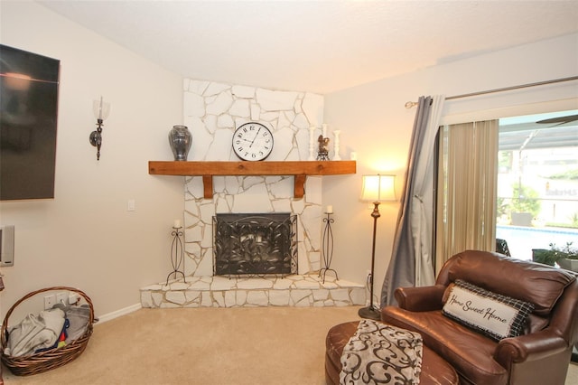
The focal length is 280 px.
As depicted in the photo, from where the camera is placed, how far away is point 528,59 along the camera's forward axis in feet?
7.46

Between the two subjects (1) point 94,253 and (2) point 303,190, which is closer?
(1) point 94,253

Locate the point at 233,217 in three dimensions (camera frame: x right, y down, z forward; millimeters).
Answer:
(-678, 303, 3379)

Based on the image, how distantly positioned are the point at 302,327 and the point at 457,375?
1.41 m

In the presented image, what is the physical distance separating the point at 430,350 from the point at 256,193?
7.79 feet

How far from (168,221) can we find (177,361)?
1541mm

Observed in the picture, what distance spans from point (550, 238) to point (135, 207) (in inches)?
169

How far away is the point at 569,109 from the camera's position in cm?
211

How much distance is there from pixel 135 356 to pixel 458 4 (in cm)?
341

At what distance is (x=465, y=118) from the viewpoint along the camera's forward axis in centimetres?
252

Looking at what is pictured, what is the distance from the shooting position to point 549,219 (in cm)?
302

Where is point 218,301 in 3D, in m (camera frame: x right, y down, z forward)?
(-0.77, 1.18, 2.99)

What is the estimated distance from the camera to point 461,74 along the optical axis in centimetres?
257

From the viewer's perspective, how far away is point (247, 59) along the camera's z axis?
2.75m

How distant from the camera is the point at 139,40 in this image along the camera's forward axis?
2.50 m

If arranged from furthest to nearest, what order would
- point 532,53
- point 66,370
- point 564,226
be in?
point 564,226 → point 532,53 → point 66,370

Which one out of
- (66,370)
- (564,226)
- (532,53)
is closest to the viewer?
(66,370)

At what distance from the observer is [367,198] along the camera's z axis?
2777 mm

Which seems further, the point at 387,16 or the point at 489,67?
the point at 489,67

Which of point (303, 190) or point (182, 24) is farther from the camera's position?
point (303, 190)

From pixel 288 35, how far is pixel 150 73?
160 centimetres

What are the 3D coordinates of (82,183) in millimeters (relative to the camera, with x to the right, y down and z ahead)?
(-1820, -76, 2441)

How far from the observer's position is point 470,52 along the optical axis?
2.45 m
